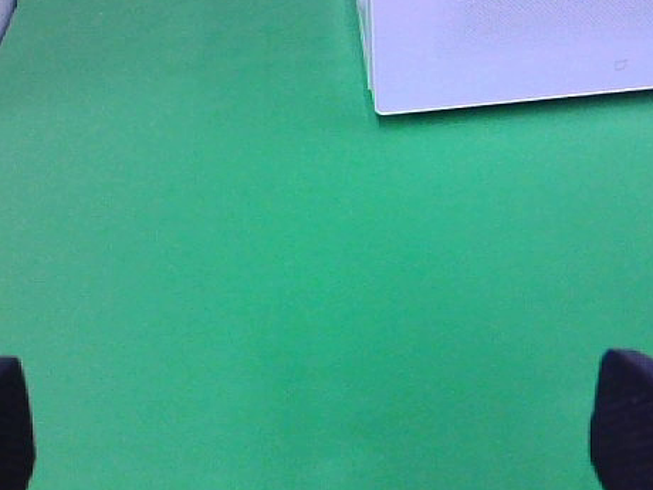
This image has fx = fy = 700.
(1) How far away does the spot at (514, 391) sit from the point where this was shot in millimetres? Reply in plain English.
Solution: Looks like 401mm.
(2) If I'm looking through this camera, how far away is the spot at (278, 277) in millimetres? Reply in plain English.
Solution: Approximately 462mm.
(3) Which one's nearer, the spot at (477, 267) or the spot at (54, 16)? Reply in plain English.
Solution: It looks like the spot at (477, 267) is nearer.
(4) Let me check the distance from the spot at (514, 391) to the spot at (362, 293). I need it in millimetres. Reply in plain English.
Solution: Looks like 109mm.
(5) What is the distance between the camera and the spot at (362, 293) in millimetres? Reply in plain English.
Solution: 449mm from the camera.
